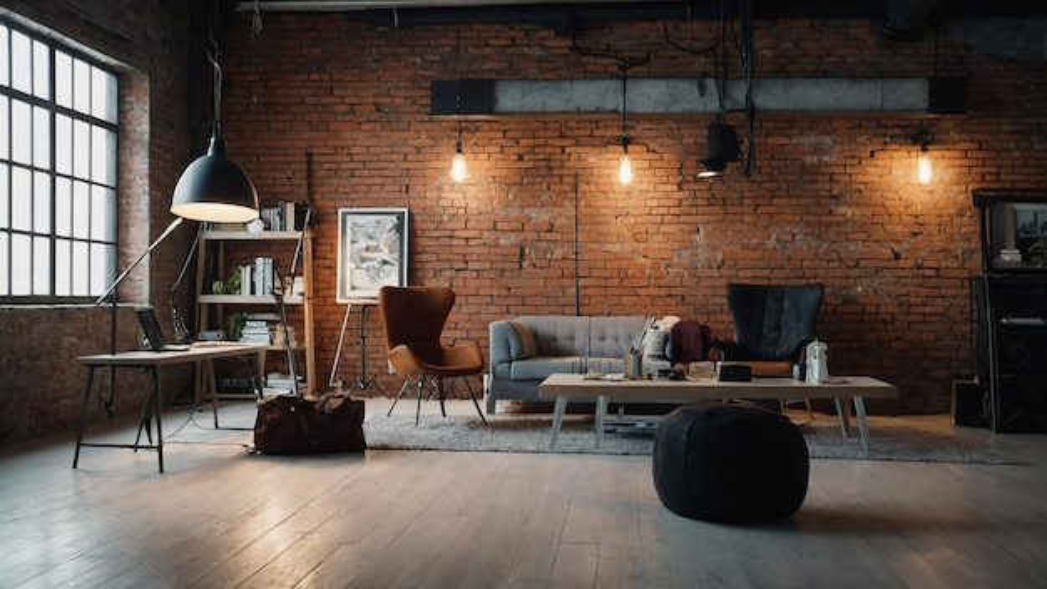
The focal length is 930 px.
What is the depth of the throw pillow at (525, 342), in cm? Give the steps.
Opposite edges: (518, 320), (528, 358)
Actual span ≈ 32.3 cm
Span in the image = sqrt((528 - 518)^2 + (358 - 320)^2) = 39 px
Depth = focal length * actual span / span in the image = 930 * 32.3 / 39 = 770.2 cm
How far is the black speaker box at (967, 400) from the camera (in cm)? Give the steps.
Opposite edges: (969, 380), (969, 427)
Actual span ≈ 37.4 cm
Span in the image = 427 - 380 = 47 px
Depth = focal length * actual span / span in the image = 930 * 37.4 / 47 = 740.0 cm
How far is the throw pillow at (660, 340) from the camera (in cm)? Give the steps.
Opposite edges: (666, 315), (653, 356)
Actual span ≈ 34.2 cm
Span in the image = sqrt((666 - 653)^2 + (356 - 315)^2) = 43 px
Depth = focal length * actual span / span in the image = 930 * 34.2 / 43 = 739.7 cm
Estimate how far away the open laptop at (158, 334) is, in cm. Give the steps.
Opposite edges: (136, 308), (177, 351)
Actual span ≈ 36.6 cm
Span in the image = sqrt((177 - 136)^2 + (351 - 308)^2) = 59 px
Depth = focal length * actual span / span in the image = 930 * 36.6 / 59 = 576.9 cm
